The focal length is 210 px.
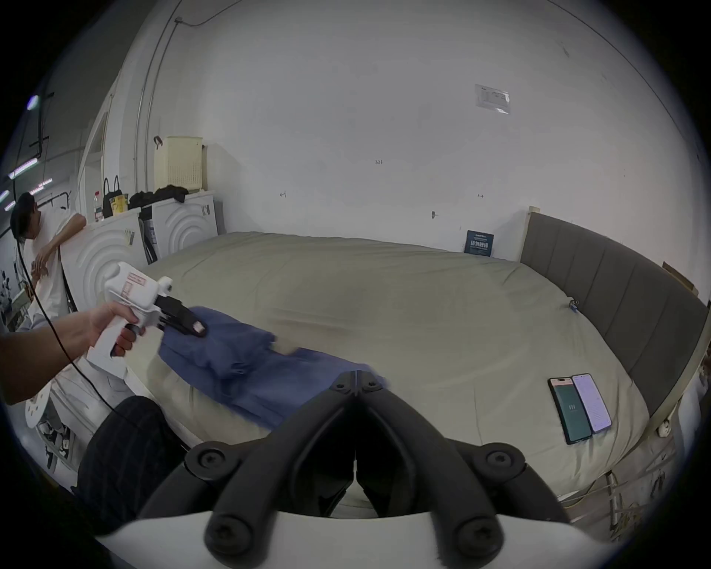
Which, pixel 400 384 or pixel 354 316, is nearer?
pixel 400 384

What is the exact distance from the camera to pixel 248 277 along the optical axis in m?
0.691

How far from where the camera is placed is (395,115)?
92.9 centimetres

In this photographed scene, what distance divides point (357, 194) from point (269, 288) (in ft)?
2.749

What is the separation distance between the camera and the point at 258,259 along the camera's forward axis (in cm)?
85.2

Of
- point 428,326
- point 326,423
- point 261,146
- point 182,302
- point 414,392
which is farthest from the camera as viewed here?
point 261,146

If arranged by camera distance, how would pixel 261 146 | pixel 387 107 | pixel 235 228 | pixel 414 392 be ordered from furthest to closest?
1. pixel 235 228
2. pixel 261 146
3. pixel 387 107
4. pixel 414 392

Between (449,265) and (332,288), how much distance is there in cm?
53.0

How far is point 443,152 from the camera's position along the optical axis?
0.961 meters

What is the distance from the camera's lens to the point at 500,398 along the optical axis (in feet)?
0.937

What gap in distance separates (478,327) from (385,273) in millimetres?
375

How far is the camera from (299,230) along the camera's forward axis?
1378 mm

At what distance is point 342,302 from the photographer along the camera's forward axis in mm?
565

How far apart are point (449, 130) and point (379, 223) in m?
0.712

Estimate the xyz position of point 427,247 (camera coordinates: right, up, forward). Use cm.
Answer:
(39.5, 20.5, 110.2)

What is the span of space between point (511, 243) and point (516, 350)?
39.01 inches

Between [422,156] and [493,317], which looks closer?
[493,317]

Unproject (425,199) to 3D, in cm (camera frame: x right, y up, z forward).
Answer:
(40.2, 49.4, 110.6)

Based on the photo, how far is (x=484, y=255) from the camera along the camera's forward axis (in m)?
1.135

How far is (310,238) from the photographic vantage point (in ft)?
3.898

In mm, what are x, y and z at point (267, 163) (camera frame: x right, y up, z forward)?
(-613, 844, 1220)

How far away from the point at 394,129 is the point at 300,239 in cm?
84.4

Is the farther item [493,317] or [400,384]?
[493,317]
